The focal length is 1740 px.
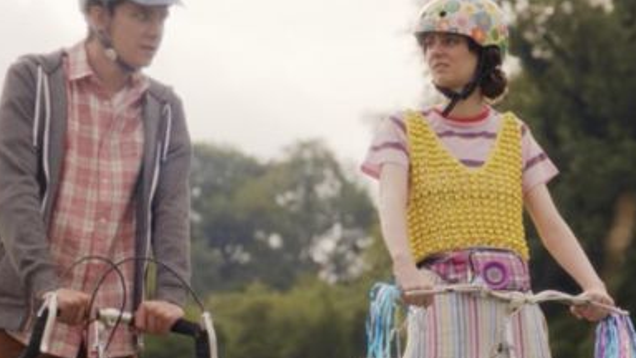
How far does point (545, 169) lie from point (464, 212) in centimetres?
39

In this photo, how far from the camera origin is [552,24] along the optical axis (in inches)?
1388

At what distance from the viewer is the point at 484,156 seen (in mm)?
5113

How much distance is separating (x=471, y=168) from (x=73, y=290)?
1.25 meters

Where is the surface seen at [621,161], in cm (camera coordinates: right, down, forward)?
(574, -33, 3273)

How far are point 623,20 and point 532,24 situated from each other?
6.13ft

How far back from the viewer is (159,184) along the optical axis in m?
4.95

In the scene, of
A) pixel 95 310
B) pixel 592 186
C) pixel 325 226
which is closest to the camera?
pixel 95 310

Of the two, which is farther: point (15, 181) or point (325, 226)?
point (325, 226)

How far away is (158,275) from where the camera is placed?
15.5 feet

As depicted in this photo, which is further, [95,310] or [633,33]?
[633,33]

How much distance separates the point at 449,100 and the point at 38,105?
4.04ft

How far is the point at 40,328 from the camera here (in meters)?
4.38

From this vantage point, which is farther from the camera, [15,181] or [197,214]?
[197,214]

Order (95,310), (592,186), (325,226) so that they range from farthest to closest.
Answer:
1. (325,226)
2. (592,186)
3. (95,310)

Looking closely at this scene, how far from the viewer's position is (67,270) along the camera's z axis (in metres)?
4.77

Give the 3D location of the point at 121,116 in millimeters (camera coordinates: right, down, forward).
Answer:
(-555, -176, 4914)

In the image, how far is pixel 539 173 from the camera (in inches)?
207

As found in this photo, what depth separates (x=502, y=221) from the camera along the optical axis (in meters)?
5.04

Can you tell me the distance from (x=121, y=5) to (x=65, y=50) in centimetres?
22

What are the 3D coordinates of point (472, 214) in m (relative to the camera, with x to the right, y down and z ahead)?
(0.45, 0.10, 5.02)

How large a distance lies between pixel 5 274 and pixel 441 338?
49.2 inches

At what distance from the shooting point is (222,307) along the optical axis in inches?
2089
